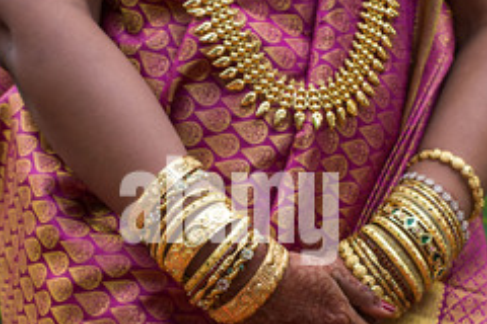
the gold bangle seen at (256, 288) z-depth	41.0 inches
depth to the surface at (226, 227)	40.8 inches
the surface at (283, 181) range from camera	43.3 inches
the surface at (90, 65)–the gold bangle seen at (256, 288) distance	7.6 inches
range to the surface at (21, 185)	44.2 inches
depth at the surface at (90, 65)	41.7 inches
